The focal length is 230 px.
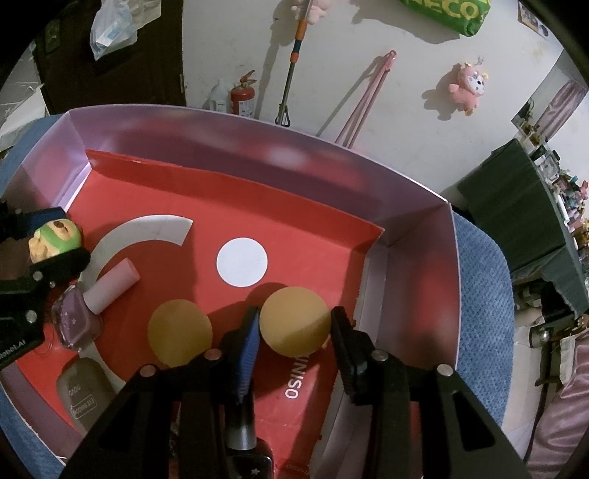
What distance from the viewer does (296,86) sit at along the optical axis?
35.37 inches

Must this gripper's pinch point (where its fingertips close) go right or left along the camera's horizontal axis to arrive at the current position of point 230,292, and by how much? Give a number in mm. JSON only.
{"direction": "left", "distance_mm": 40}

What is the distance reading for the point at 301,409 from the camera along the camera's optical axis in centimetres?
11.1

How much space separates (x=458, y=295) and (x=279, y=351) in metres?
0.089

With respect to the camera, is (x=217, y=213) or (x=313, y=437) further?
(x=217, y=213)

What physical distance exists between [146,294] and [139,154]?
10.5cm

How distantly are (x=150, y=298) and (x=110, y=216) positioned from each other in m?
0.080

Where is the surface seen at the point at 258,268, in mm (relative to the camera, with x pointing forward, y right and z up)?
(138, -23, -8)

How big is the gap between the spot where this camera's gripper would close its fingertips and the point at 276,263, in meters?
0.036

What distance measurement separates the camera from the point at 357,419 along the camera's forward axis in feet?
0.366

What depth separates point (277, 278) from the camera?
13.7 centimetres

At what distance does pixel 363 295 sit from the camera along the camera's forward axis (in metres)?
0.140

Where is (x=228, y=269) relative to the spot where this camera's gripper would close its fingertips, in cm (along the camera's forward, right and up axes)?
(0.6, -4.2, 2.8)

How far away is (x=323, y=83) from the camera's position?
2.805 ft

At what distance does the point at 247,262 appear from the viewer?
0.138 m

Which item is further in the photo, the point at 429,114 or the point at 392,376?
the point at 429,114

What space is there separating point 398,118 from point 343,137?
1.083 feet

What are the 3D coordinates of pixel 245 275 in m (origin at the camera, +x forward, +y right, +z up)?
(0.135, -0.030, -0.012)

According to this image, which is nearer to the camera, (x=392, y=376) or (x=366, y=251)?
(x=392, y=376)

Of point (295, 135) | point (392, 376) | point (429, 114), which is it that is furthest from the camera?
point (429, 114)

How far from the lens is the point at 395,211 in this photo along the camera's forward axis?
12.4 cm

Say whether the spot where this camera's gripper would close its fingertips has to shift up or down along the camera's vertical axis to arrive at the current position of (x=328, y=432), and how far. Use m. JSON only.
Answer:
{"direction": "down", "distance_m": 0.072}

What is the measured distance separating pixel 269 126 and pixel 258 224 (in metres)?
0.065

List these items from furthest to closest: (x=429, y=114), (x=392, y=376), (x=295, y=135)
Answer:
(x=429, y=114), (x=295, y=135), (x=392, y=376)

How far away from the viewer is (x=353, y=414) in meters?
0.113

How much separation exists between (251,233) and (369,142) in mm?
1214

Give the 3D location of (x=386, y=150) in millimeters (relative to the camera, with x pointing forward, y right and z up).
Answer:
(1104, 518, 592)
